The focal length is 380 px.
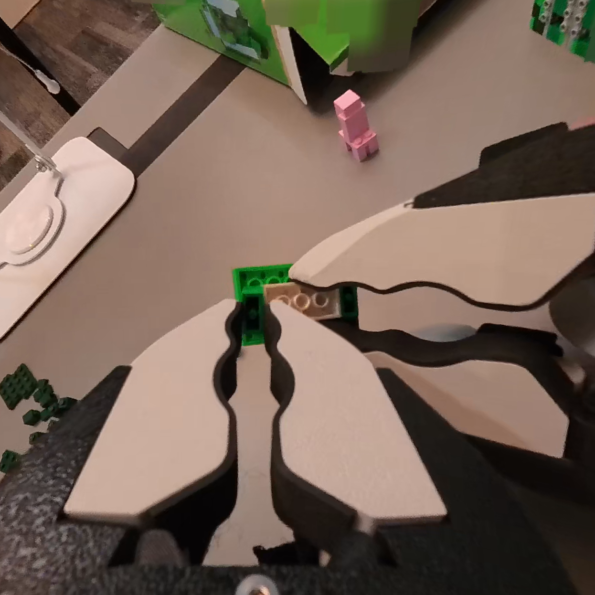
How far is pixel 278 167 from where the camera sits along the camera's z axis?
31.8 centimetres

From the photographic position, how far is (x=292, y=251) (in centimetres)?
27.7

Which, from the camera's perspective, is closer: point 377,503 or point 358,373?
point 377,503

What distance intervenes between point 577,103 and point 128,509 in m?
0.315

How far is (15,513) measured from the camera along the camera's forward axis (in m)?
0.055

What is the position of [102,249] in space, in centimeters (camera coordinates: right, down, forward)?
(-18.4, -4.4, 34.4)

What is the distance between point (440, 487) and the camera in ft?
0.225

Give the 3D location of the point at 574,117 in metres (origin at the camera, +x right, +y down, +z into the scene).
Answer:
(0.159, -0.103, 0.257)

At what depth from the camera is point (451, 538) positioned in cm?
6.0

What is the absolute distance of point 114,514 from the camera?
5.7 centimetres

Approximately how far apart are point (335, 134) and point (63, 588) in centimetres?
31.9

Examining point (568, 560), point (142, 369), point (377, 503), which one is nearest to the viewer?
point (377, 503)

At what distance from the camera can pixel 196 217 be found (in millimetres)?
323

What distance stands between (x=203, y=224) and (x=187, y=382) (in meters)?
0.249

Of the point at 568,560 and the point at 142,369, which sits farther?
the point at 568,560

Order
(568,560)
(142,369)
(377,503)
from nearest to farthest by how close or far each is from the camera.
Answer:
(377,503)
(142,369)
(568,560)

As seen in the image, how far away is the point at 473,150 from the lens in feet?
0.881

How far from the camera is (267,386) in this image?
0.236 meters

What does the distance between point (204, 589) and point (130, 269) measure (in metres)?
0.313

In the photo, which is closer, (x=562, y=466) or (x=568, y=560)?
(x=562, y=466)

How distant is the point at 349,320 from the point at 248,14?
0.285 m

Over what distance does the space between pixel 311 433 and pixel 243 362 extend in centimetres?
17.7

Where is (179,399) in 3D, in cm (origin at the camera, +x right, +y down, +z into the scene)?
(-2.7, 2.3, 8.1)
